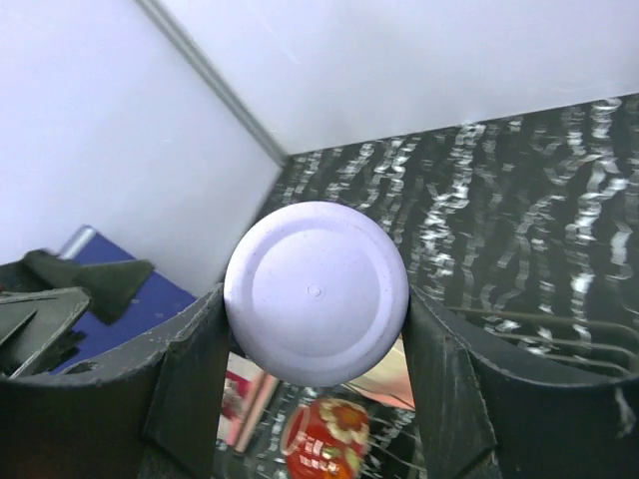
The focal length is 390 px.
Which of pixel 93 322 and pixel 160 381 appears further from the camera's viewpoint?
pixel 93 322

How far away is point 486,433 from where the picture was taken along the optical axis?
0.072 m

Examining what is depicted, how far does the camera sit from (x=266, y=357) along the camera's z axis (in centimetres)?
12.5

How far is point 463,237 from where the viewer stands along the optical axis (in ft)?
2.018

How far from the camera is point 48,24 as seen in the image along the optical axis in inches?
26.32

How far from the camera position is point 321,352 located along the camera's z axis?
0.405 feet

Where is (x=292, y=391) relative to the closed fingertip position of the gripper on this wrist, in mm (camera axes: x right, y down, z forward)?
(-48, 216, 472)

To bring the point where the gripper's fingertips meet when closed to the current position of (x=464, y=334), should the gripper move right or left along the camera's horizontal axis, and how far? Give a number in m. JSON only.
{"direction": "right", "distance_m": 0.036}

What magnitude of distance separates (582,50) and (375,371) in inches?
22.10

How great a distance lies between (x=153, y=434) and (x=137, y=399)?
0.035ft

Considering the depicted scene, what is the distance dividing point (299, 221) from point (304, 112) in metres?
0.846

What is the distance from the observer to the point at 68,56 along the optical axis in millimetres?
692

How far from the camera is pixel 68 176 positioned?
0.701 metres

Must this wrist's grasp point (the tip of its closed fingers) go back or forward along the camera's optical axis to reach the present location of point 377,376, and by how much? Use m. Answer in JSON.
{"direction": "forward", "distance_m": 0.320}

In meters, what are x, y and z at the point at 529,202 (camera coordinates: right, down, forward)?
(0.312, -0.063, 0.588)

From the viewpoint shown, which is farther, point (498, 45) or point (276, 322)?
point (498, 45)

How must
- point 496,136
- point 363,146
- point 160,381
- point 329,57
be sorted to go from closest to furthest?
point 160,381, point 496,136, point 329,57, point 363,146

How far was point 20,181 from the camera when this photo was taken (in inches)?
25.53

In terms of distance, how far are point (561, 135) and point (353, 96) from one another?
398 mm

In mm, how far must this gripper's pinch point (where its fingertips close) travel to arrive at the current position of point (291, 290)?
26

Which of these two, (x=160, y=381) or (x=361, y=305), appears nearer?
(x=160, y=381)

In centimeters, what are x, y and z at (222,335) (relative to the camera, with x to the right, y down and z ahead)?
(-3.2, 2.9, 12.3)

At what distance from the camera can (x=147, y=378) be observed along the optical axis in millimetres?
72

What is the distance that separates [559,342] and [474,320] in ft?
0.338

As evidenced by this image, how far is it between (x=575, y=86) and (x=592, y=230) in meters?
0.270

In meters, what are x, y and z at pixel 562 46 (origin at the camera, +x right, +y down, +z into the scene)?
(0.361, -0.298, 0.584)

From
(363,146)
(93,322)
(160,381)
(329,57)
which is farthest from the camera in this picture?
(363,146)
